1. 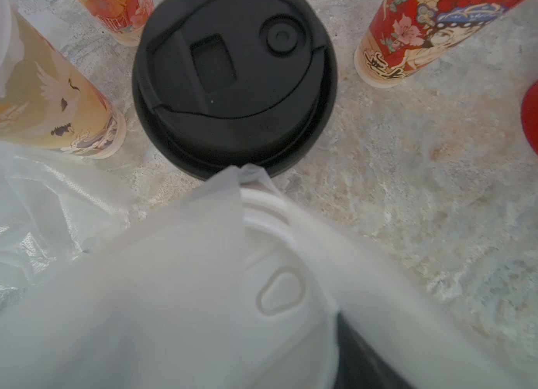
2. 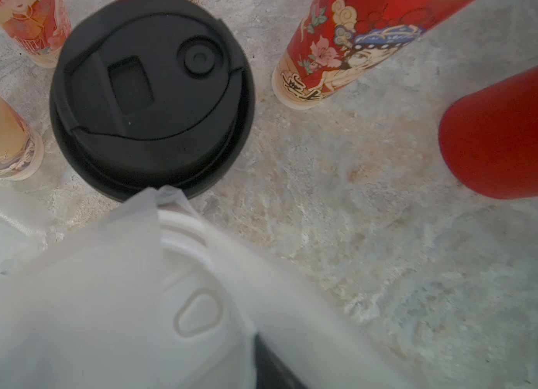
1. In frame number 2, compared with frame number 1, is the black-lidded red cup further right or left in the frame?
Left
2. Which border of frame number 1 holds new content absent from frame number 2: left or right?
Left
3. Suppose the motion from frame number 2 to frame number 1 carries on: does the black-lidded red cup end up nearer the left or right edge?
Right
